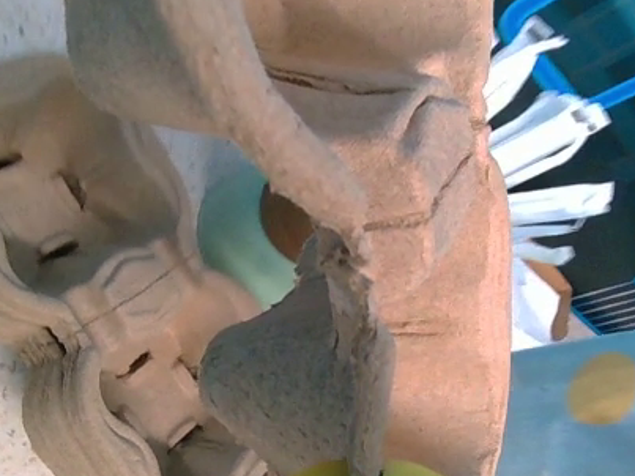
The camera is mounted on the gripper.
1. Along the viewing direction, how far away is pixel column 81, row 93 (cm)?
27.7
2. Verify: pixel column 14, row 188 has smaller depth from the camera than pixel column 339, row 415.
No.
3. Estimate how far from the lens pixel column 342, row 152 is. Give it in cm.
8.5
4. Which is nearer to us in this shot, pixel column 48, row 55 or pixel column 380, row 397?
pixel column 380, row 397
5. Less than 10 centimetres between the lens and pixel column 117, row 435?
No.
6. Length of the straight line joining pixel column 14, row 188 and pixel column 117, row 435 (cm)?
12.2
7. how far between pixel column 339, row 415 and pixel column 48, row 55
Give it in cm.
23.3
